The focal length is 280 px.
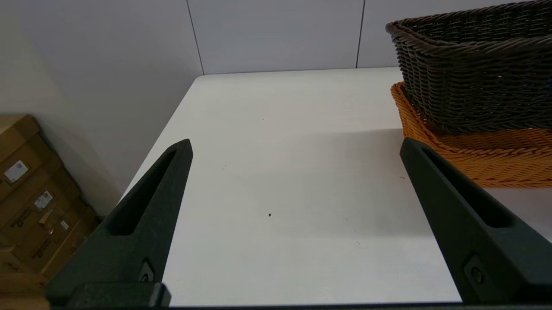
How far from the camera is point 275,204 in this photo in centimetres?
38.0

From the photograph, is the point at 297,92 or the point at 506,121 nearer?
the point at 506,121

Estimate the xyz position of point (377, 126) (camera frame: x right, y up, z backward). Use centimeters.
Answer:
(18.0, 5.9, -51.1)

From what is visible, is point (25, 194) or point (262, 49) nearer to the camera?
point (262, 49)

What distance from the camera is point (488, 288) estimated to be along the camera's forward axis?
0.072 metres

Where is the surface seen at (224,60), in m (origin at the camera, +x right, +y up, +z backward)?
(-0.145, 0.253, -0.715)

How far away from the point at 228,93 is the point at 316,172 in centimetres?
33.0

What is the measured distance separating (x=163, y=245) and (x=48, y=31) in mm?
864

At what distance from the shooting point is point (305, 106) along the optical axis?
0.579 metres

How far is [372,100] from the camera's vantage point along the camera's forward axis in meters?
0.589

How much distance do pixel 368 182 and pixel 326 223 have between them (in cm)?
9.9

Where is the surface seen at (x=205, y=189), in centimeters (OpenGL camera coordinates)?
(-11.0, -4.5, -40.8)

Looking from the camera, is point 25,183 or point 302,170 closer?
point 302,170

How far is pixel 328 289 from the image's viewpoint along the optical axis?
0.946ft

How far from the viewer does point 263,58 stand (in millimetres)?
710

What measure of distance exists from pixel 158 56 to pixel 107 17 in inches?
5.27

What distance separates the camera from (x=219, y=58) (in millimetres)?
712

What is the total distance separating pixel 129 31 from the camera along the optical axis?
0.670 metres

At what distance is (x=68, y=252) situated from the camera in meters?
1.081

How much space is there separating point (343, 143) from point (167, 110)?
0.566 metres

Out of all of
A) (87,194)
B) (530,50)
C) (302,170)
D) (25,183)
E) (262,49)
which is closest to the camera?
(530,50)

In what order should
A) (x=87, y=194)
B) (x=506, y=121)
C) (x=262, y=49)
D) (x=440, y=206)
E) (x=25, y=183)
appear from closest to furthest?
(x=440, y=206), (x=506, y=121), (x=262, y=49), (x=25, y=183), (x=87, y=194)

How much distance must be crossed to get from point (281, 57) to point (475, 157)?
0.521 meters
